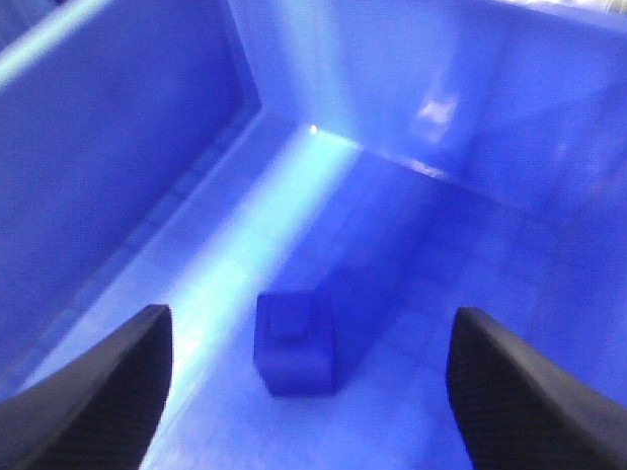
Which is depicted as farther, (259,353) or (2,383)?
(2,383)

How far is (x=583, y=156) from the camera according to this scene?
0.335m

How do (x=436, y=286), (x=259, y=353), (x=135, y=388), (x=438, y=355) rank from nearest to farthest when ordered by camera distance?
(x=135, y=388), (x=259, y=353), (x=438, y=355), (x=436, y=286)

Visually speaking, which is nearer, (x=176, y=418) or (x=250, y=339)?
(x=176, y=418)

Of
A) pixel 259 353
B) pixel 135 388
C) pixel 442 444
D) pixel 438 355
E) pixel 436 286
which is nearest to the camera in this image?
pixel 135 388

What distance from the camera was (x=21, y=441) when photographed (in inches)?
2.59

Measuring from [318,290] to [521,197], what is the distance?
0.176 m

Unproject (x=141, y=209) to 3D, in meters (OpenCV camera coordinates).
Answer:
(-0.142, -0.021, 0.414)

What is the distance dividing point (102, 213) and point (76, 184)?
0.125 feet

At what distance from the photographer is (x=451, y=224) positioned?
0.408 metres

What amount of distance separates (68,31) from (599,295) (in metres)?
0.326

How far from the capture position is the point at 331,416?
33.3cm

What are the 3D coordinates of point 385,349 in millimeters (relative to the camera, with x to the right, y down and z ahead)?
(51, 81, 356)

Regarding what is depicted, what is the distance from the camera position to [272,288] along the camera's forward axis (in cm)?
38.6

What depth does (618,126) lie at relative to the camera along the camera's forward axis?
1.000 feet

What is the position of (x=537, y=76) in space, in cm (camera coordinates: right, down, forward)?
(14.0, -9.9, 31.1)

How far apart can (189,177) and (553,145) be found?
11.53 inches

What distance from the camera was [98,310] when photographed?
38.2cm

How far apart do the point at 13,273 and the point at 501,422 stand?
0.329 meters

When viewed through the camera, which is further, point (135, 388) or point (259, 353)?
point (259, 353)

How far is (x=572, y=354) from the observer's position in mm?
248

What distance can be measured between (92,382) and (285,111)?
1.355ft

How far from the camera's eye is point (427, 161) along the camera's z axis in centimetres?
42.2
